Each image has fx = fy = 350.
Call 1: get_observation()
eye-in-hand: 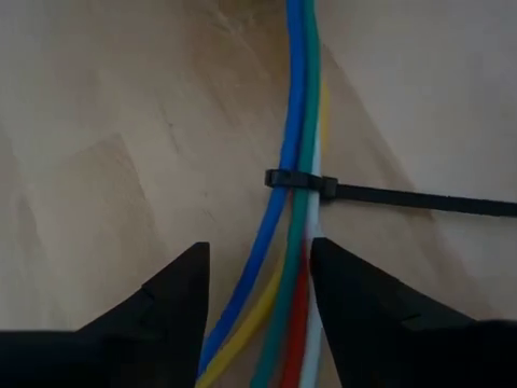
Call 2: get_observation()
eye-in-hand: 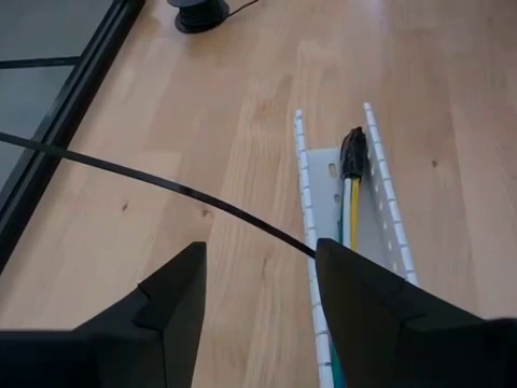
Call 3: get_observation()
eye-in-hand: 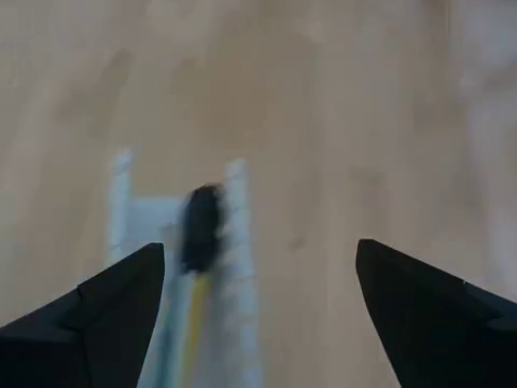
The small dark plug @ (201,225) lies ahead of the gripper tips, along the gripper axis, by 5.9 centimeters.
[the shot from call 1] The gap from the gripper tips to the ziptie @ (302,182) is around 2.7 centimeters.
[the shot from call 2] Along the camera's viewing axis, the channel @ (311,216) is 20.3 centimeters out.
